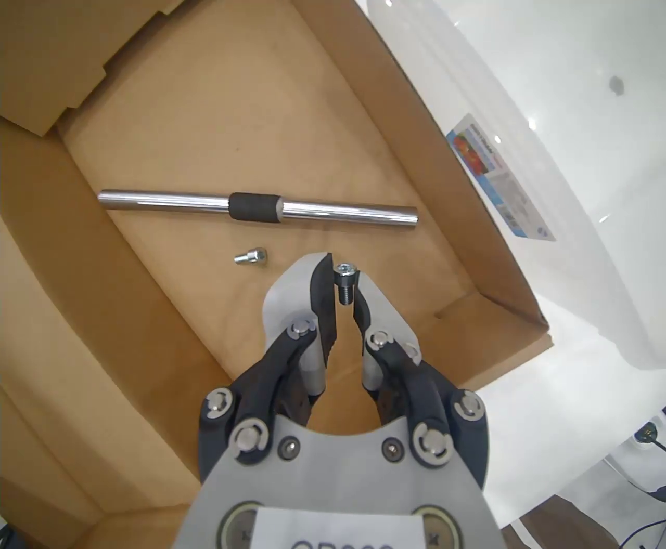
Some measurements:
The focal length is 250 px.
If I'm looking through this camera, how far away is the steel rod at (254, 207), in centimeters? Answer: roughly 16.0 cm
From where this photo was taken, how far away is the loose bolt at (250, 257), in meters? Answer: roughly 0.170 m
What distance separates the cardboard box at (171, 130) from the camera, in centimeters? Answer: roughly 16.6 cm
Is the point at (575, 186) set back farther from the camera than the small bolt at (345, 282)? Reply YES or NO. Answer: YES
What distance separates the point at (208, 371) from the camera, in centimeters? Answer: roughly 19.1 cm
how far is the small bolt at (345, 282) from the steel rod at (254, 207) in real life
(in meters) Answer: roughly 0.081 m
